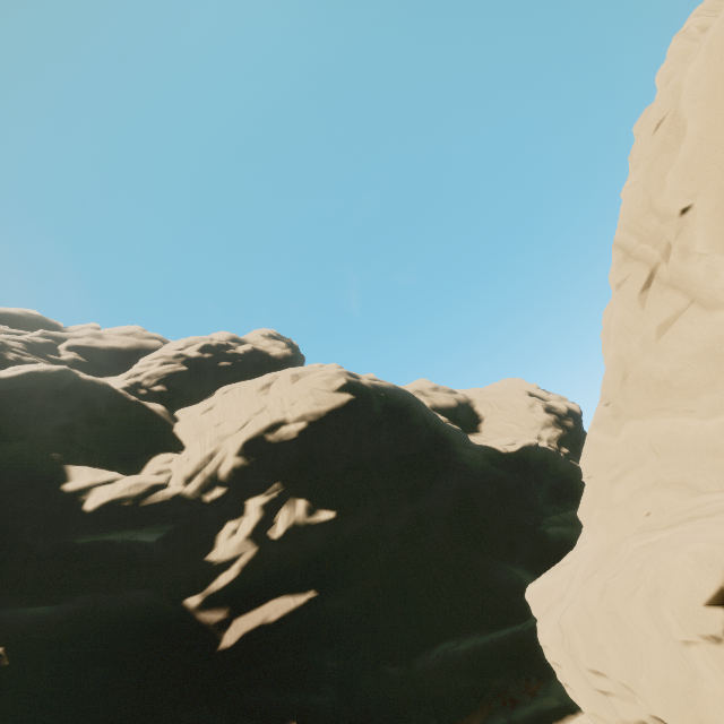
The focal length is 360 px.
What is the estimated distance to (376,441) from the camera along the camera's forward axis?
43.3 m

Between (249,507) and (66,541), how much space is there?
1450cm

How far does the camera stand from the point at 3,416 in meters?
39.4

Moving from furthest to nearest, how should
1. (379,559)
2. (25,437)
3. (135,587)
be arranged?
(25,437), (379,559), (135,587)

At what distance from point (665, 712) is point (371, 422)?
35.6 metres

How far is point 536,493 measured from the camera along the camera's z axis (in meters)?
53.5

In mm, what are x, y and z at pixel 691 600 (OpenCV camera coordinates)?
(7138, 5155, 7836)

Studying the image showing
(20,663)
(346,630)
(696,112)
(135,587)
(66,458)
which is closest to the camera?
(696,112)

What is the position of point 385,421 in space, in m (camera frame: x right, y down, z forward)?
(2.89, 7.41, 45.16)

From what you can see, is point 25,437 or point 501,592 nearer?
point 501,592

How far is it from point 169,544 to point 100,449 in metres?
16.5

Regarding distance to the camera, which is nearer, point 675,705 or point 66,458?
point 675,705

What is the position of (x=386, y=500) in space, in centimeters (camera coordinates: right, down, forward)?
(251, 1432, 3741)

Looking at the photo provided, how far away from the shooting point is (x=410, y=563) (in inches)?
1337

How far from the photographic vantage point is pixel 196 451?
36500 millimetres

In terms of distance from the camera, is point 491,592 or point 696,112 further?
point 491,592

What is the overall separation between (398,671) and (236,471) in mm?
21480

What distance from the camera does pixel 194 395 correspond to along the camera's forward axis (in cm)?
5506

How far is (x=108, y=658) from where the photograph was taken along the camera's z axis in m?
21.7

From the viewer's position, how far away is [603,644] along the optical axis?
10820mm

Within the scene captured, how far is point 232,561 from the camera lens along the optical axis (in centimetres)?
2978

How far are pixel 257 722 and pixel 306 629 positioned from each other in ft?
23.2

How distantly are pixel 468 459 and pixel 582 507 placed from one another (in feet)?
117
